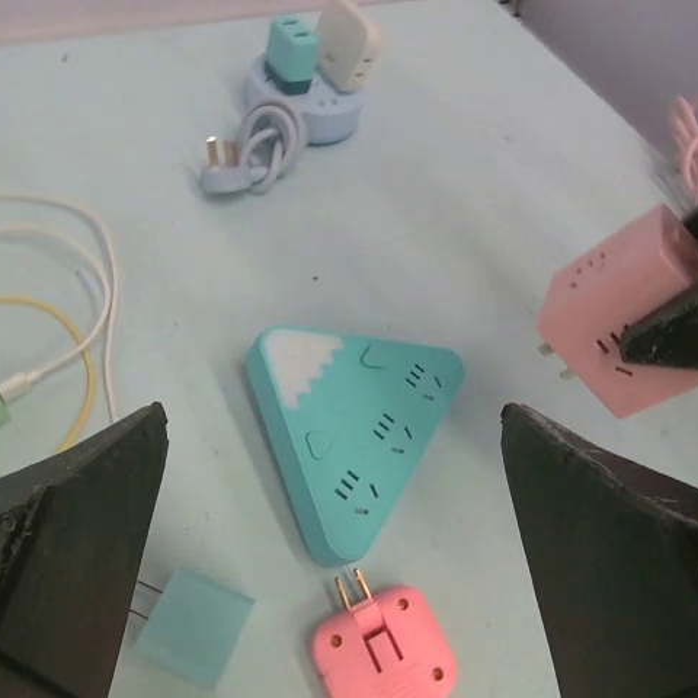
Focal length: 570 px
**Would a depth camera at this viewpoint give the pink plug @ column 384, row 647 a greater depth reading than the light blue plug @ column 294, row 42? Return JSON.**
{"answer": "no"}

**Which would a tape measure from the camera show a smaller reading for, the light blue plug @ column 294, row 42 or the pink plug @ column 384, row 647? Return JSON.**
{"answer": "the pink plug"}

